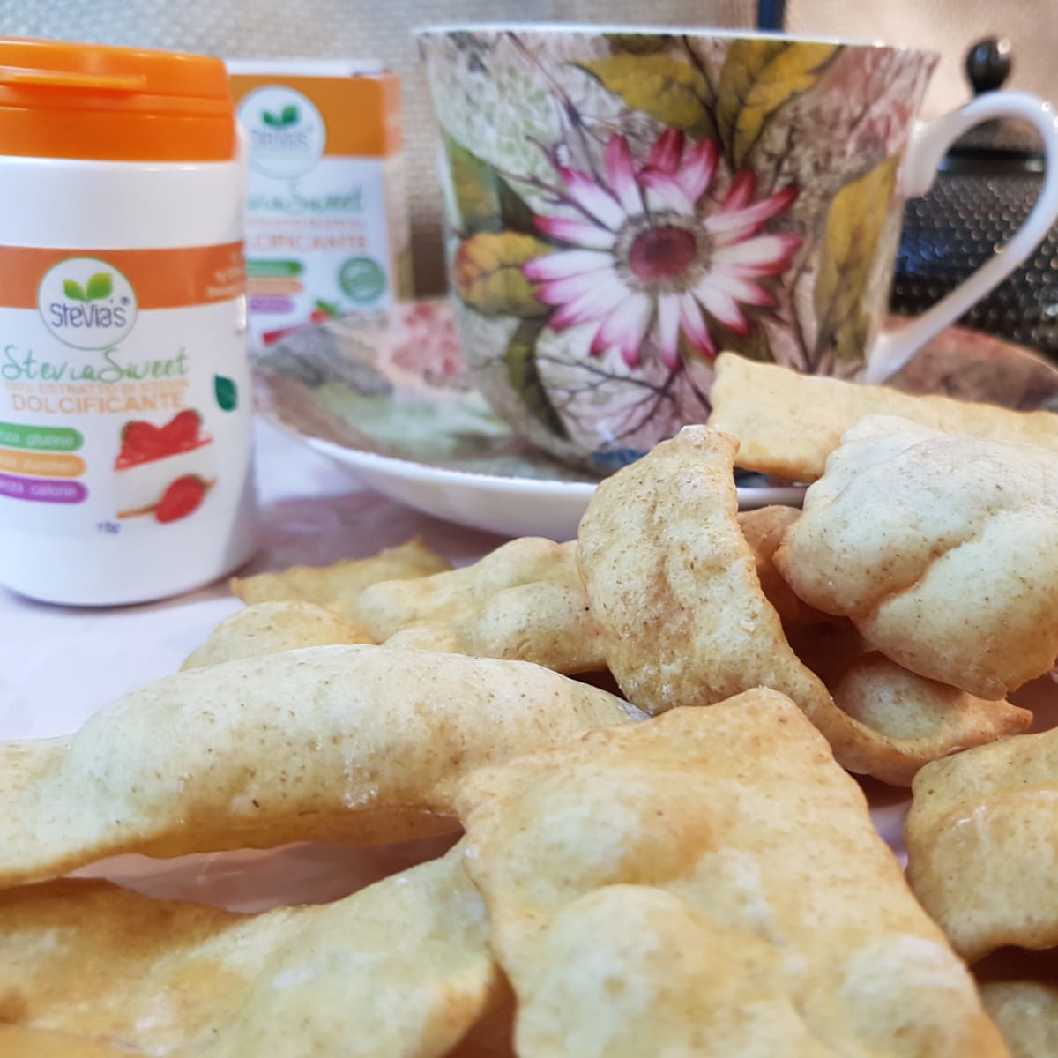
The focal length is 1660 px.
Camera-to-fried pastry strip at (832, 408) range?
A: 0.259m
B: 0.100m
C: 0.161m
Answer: A
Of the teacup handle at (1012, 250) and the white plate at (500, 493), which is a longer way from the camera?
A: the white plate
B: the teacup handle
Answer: B
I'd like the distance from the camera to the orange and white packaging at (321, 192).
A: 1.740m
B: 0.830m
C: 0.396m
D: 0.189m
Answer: C
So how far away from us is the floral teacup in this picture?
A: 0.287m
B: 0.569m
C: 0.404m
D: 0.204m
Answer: A
